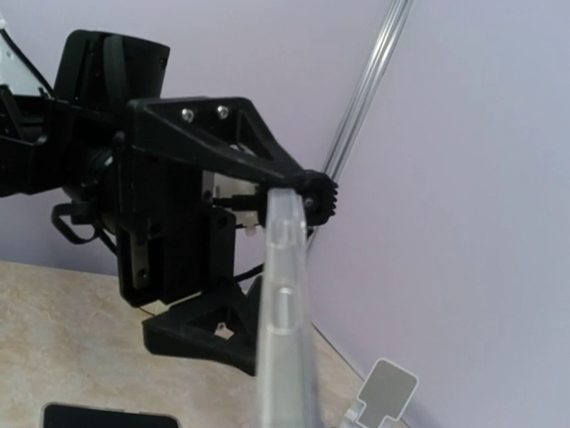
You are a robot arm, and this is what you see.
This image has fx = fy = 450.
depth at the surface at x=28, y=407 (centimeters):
41.2
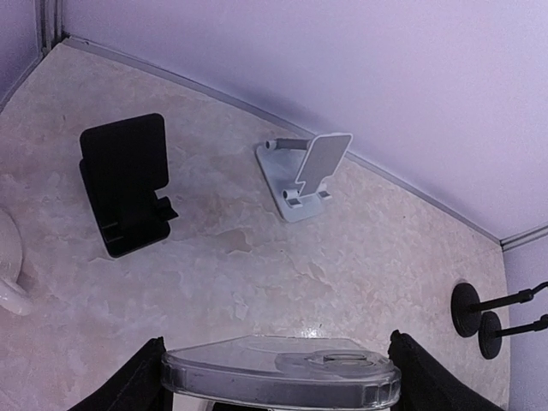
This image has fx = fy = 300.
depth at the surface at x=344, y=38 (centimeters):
33.3
